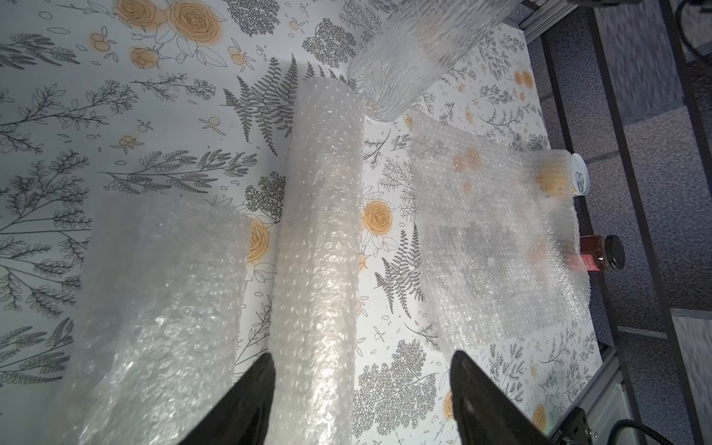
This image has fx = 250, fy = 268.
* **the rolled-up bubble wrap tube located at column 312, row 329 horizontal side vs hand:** left
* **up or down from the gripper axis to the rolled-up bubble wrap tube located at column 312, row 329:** down
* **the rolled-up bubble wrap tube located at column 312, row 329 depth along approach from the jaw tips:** 6.8 cm
